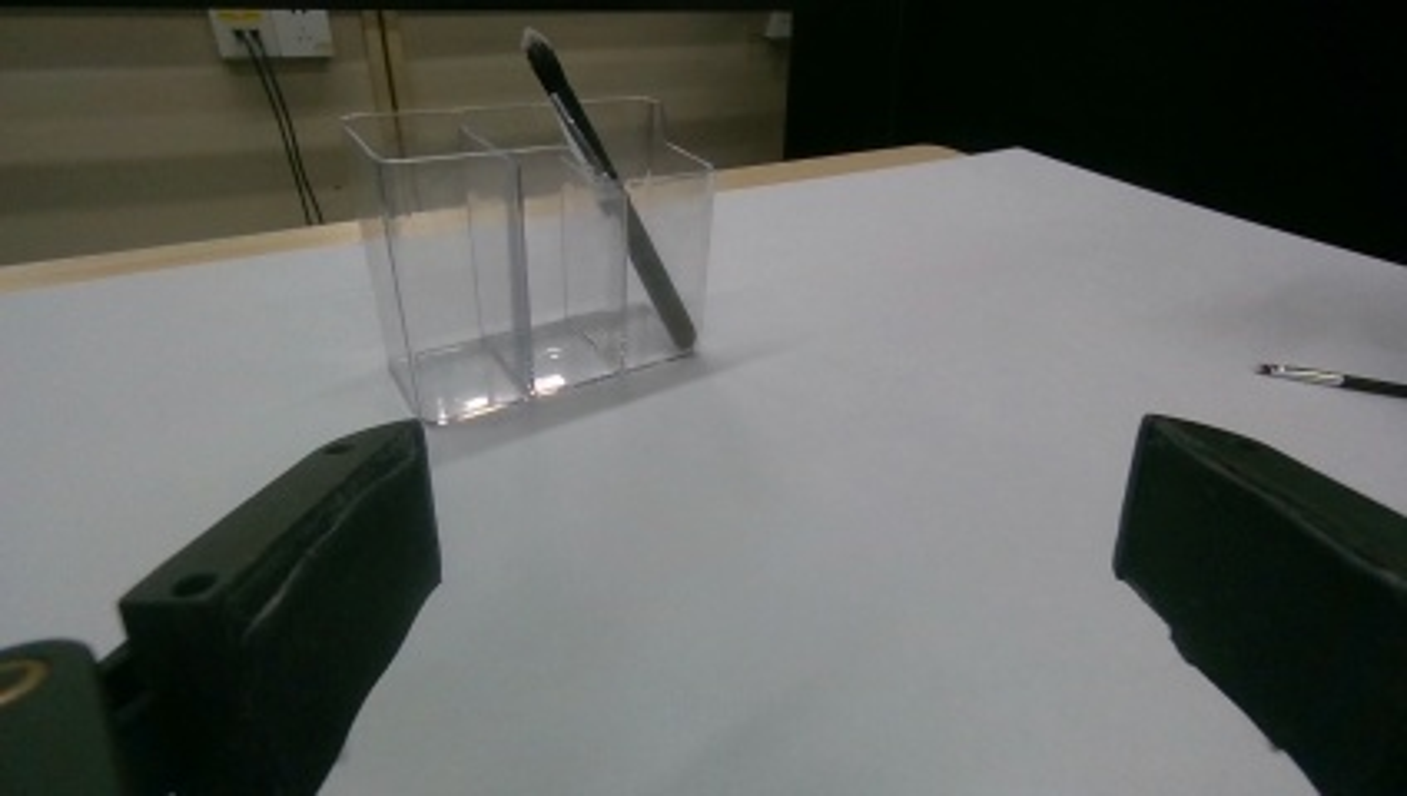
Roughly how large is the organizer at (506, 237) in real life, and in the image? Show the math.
True size ≈ 12.9 cm
Opposite edges: (372, 273), (709, 215)
Size in pixels = sqrt((709 - 372)^2 + (273 - 215)^2) = 342 px
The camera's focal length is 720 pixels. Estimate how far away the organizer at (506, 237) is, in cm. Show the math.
Depth = focal length * true size / size in pixels = 720 * 12.9 / 342 = 27.2 cm
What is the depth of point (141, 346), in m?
0.30
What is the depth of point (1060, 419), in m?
0.31
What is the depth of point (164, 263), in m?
0.41
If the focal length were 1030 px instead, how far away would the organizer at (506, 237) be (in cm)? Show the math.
Depth = focal length * true size / size in pixels = 1030 * 12.9 / 342 = 38.9 cm
